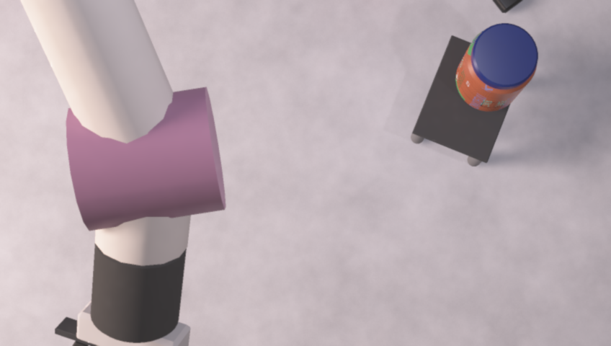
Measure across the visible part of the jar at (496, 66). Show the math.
Physical size ~ 6.5 cm
Edge pixels: (470, 44), (522, 88)
Size in the image = sqrt((522 - 470)**2 + (88 - 44)**2) = 68 px
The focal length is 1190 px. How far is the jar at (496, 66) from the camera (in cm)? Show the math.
Distance = focal length * physical size / size in the image = 1190 * 6.5 / 68 = 113.8 cm
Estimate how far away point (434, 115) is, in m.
1.21
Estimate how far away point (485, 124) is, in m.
1.21
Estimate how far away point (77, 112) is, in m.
0.82
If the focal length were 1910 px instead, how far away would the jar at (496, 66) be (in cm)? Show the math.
Distance = focal length * physical size / size in the image = 1910 * 6.5 / 68 = 182.6 cm
